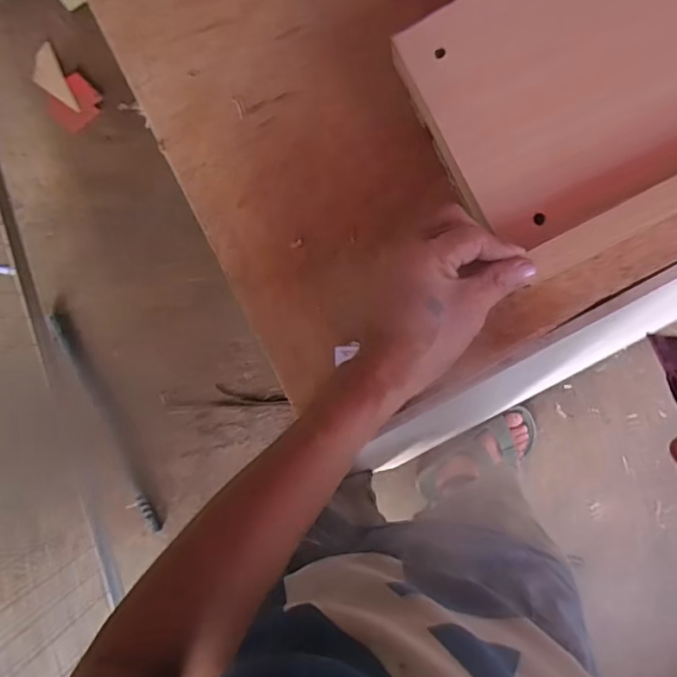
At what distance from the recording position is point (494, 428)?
120.9 cm

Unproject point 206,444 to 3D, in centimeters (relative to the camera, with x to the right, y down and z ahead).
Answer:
(-29.6, 23.8, 127.5)

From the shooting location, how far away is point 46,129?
130.0 centimetres

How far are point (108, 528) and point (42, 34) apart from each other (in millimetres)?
1082

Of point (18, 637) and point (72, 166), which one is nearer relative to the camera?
point (18, 637)

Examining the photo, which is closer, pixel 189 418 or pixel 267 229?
pixel 267 229

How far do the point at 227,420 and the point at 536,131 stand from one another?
1.027 m

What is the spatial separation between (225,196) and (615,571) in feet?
4.064

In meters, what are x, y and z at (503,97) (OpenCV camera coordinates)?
(0.118, -0.172, 0.405)

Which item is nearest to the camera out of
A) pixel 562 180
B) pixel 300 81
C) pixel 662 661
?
pixel 562 180

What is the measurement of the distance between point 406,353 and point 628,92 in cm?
25.4

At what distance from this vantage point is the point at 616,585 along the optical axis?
1.253 metres

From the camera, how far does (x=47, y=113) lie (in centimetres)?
129.2

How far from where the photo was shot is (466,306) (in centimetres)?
33.8

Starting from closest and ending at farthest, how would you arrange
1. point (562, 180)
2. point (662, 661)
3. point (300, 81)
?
point (562, 180)
point (300, 81)
point (662, 661)

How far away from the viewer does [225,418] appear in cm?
129.6

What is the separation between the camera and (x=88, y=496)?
118.8 centimetres

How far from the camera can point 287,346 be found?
0.451 meters

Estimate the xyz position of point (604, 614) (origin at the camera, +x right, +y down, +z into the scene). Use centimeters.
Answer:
(59.1, 61.4, 126.0)

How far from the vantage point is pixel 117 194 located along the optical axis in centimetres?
131.5

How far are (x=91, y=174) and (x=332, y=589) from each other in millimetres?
1204

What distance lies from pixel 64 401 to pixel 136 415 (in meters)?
0.153

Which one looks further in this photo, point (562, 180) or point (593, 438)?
point (593, 438)
